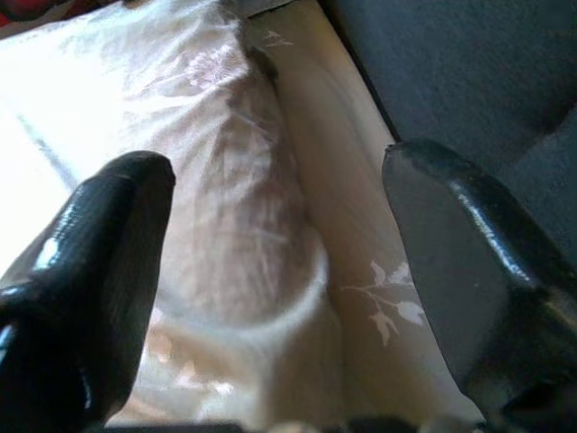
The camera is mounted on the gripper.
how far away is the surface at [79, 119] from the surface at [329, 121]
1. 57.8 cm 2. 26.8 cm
2.
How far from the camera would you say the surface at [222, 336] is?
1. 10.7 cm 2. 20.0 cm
2.
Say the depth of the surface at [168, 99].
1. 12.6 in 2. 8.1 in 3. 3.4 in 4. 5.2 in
1.
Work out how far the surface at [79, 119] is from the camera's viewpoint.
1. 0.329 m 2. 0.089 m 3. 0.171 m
1.
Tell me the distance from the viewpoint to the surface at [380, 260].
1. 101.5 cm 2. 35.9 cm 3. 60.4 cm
2.
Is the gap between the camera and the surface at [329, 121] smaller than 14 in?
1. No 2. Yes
1.
